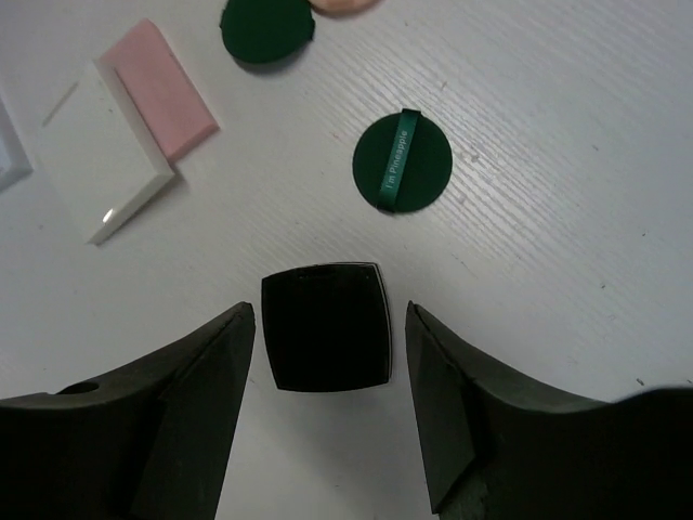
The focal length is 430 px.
what is distance of the compact near [326, 327] to the camera
Answer:
approximately 221 millimeters
Edge to edge, how wide is the compact near [326, 327]?
Answer:
approximately 69 millimeters
